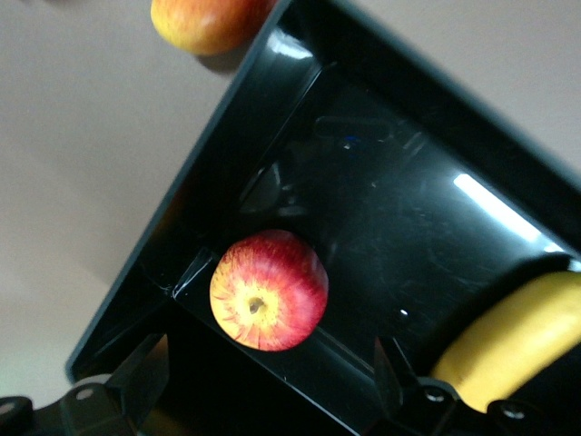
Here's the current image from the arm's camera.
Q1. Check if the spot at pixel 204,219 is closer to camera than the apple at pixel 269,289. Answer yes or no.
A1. no

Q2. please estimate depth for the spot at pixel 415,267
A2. 246 mm

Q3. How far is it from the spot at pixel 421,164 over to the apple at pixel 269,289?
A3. 126 mm

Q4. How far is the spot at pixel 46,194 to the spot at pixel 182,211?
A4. 187 mm

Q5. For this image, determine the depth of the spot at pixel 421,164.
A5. 228 mm

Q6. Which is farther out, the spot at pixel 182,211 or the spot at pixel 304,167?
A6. the spot at pixel 304,167

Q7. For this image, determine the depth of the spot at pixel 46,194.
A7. 293 mm

